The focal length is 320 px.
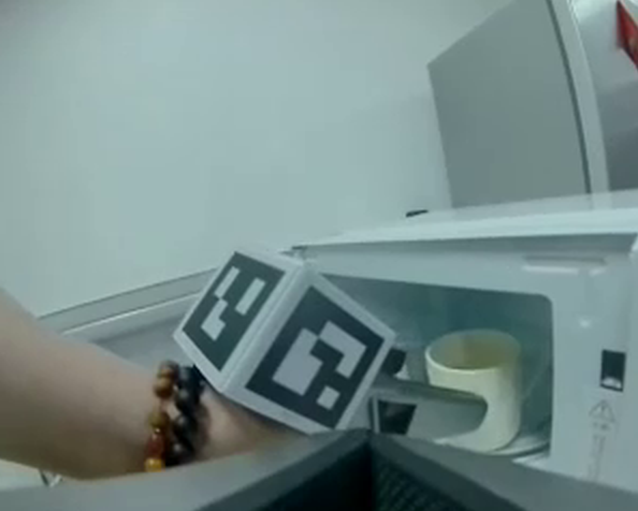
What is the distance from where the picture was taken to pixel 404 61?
101.6 cm

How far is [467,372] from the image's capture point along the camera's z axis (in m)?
0.226

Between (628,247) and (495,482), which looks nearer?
(495,482)

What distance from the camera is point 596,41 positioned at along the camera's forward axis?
454mm

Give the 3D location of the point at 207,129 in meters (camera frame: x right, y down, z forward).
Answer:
(-0.357, -0.393, 0.985)

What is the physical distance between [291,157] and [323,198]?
0.166m

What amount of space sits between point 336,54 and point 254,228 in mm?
640

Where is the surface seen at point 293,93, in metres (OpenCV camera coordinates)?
(-0.093, -0.523, 0.998)

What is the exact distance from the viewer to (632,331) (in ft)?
0.260

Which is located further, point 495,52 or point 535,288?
point 495,52

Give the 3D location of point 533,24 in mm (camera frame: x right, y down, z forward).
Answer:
(458, -527, 538)

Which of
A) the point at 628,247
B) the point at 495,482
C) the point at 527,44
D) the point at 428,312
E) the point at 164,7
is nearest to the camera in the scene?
the point at 495,482

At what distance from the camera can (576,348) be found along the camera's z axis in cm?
12.6

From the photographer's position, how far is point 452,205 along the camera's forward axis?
3.500 ft

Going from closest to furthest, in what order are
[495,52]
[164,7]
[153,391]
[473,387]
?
1. [153,391]
2. [473,387]
3. [495,52]
4. [164,7]

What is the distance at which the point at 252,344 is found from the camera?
131 mm

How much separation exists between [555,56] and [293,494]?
0.827 metres

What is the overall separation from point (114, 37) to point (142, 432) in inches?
51.02

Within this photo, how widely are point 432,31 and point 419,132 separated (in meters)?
0.410

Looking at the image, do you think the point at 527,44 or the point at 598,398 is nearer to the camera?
the point at 598,398

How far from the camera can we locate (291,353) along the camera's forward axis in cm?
13.6

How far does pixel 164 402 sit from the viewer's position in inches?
6.16

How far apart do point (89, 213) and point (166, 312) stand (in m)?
0.894
